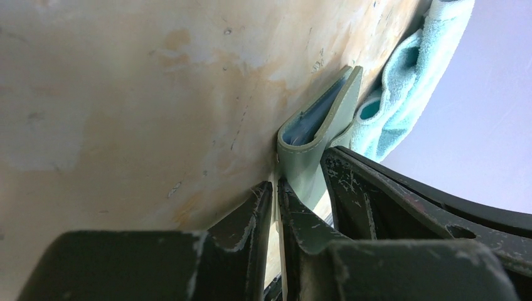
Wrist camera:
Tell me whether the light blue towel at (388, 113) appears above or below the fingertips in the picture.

above

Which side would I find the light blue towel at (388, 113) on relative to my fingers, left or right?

right

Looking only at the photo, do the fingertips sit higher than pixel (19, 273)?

yes

